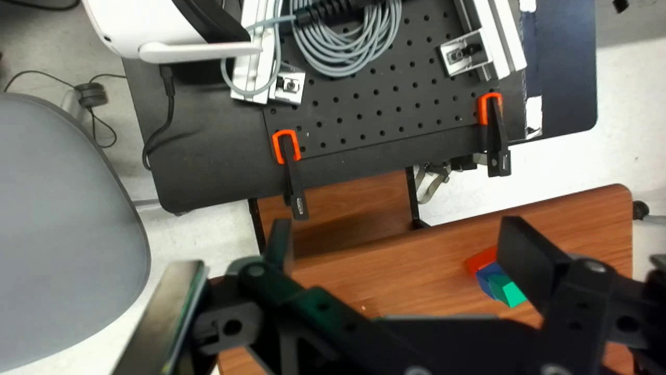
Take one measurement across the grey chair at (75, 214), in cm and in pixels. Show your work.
Actual size ≈ 41.9 cm
Edges: (75, 119), (75, 344)
Size in pixels = 344 − 119 = 225 px
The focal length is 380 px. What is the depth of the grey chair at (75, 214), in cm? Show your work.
Distance from the camera = focal length × actual size ÷ size in pixels = 380 × 41.9 ÷ 225 = 70.8 cm
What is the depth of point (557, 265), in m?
0.12
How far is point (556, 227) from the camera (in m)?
0.54
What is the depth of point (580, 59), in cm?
53.1
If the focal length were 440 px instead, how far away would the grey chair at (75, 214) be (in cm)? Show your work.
Distance from the camera = focal length × actual size ÷ size in pixels = 440 × 41.9 ÷ 225 = 81.9 cm
